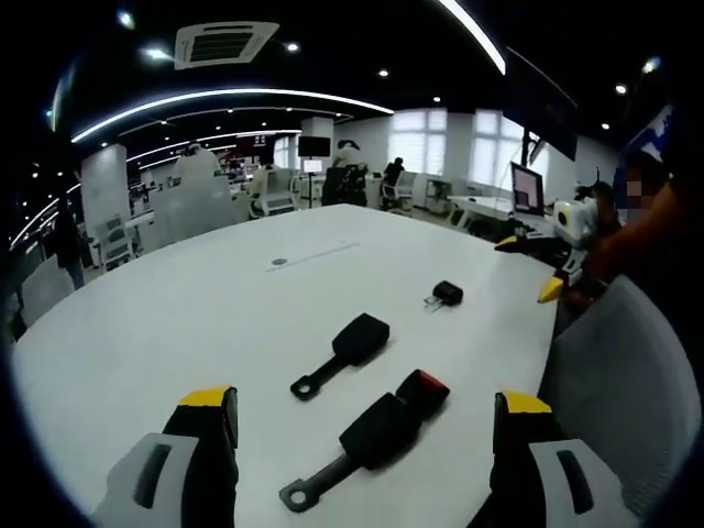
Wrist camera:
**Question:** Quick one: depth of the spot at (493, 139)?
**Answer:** 329.4 cm

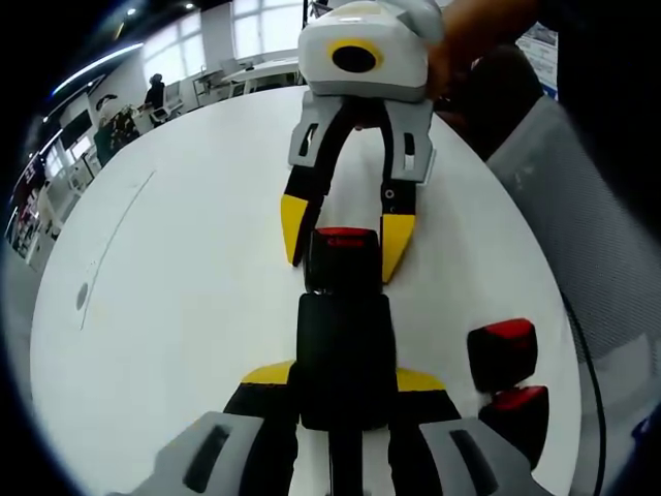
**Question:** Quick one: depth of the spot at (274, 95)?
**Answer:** 45.0 cm

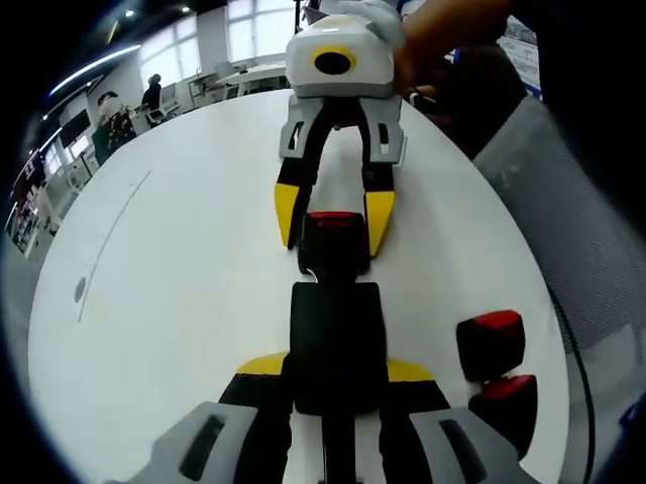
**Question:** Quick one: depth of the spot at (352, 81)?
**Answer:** 10.9 cm

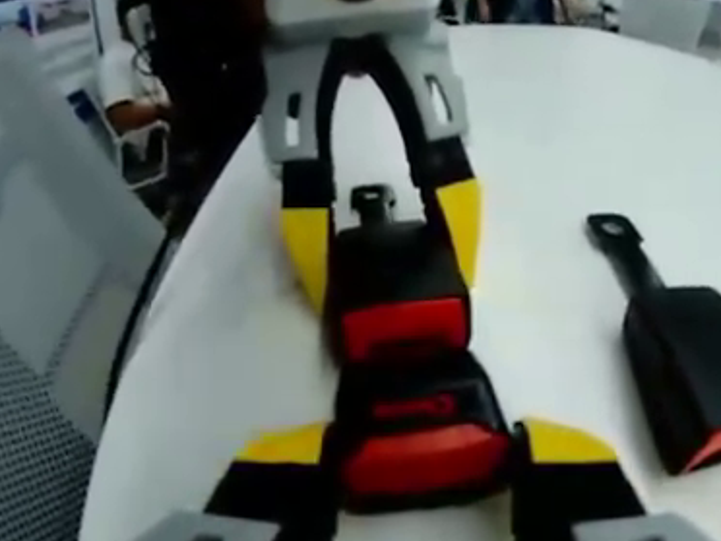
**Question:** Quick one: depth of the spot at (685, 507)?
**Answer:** 8.1 cm

